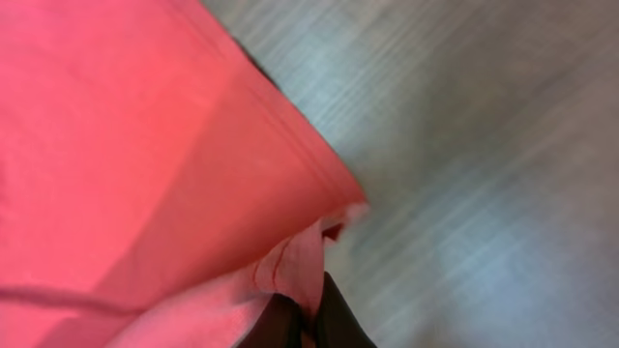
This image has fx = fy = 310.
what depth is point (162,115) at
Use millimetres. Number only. 221
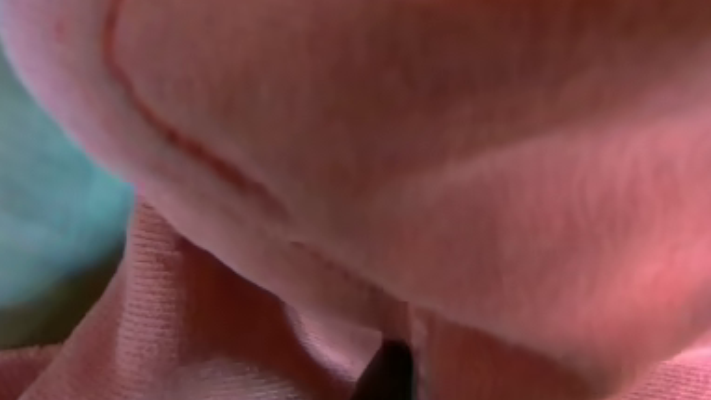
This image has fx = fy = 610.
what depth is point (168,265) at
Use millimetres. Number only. 91
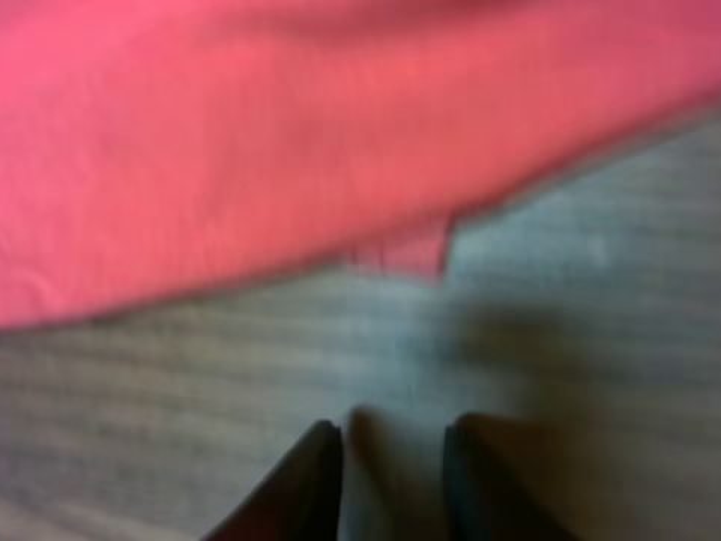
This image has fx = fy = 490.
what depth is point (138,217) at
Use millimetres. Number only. 126
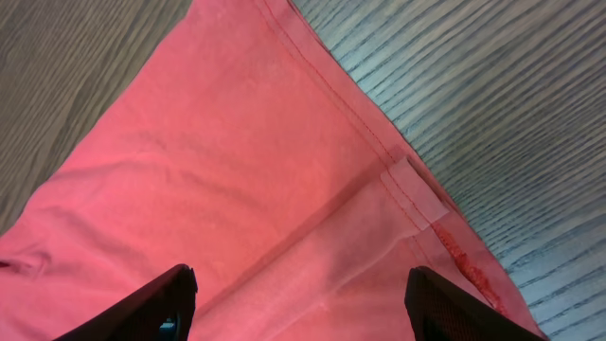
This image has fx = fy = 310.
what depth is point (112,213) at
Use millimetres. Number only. 267
